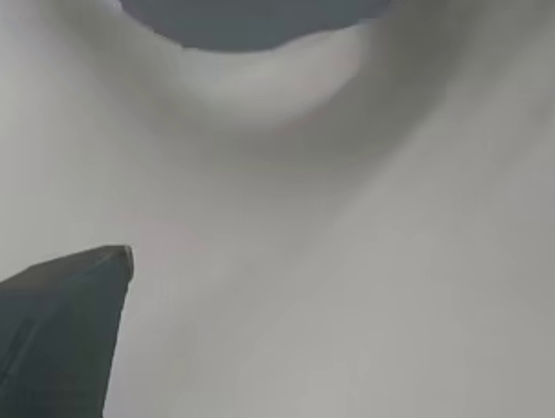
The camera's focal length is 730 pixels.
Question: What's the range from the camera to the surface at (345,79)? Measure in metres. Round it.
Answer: Measured from the camera, the surface at (345,79) is 0.26 metres away.

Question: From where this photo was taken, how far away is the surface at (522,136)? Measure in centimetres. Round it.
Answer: Relative to the camera, the surface at (522,136) sits at a depth of 24 centimetres.

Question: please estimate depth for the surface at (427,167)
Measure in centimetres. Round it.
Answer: From the lens, the surface at (427,167) is about 24 centimetres away.

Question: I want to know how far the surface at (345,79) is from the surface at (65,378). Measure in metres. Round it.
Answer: Going straight from the surface at (345,79) to the surface at (65,378) covers 0.20 metres.

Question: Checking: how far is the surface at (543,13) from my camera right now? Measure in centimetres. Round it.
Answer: The distance from the camera to the surface at (543,13) is 27 centimetres.

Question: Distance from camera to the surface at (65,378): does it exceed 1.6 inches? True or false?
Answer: true

